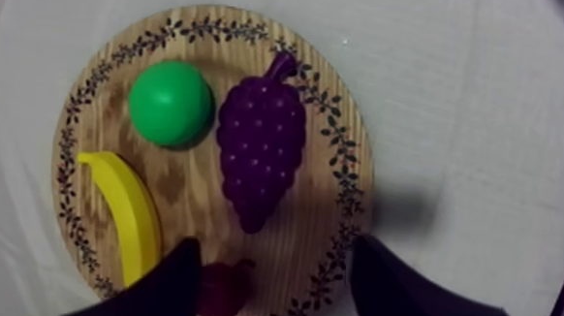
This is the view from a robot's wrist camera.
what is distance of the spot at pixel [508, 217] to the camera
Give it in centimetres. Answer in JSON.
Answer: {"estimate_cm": 28.0}
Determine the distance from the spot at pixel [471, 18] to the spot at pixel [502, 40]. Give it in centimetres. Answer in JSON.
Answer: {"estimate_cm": 3.4}
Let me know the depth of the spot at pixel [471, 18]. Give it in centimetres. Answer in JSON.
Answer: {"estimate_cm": 28.1}
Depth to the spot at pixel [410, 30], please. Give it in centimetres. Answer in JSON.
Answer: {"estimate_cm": 29.3}
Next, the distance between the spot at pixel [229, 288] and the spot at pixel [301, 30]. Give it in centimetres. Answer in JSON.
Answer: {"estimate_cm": 22.8}
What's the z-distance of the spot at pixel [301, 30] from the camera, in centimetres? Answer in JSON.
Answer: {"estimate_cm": 31.3}
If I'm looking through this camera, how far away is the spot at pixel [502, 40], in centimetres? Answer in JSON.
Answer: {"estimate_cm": 27.5}
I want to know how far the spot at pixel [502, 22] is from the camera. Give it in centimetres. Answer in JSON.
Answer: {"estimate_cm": 27.4}
